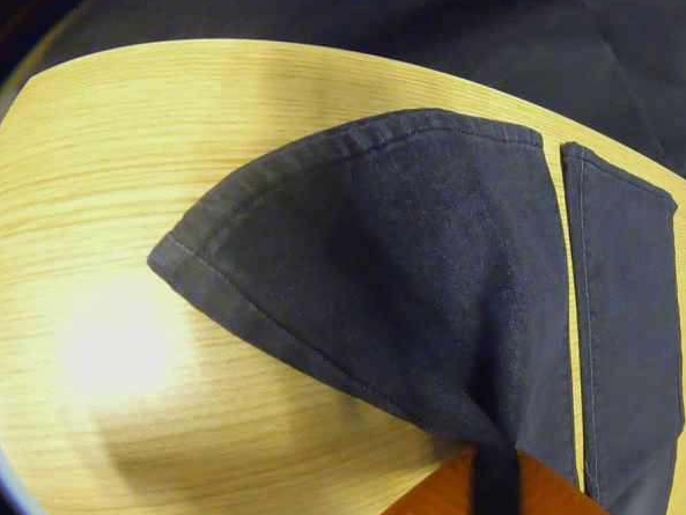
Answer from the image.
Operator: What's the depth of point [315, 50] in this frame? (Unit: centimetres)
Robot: 17.3 cm from the camera.
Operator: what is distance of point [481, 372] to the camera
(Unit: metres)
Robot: That's 0.162 m.
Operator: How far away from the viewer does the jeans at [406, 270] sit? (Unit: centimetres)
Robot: The camera is 16.1 cm from the jeans at [406, 270].
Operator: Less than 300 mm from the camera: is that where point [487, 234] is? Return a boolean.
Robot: True
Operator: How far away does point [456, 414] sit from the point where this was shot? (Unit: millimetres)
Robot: Looks like 149 mm.
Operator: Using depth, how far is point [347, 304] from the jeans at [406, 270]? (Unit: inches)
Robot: Around 1.3 in.
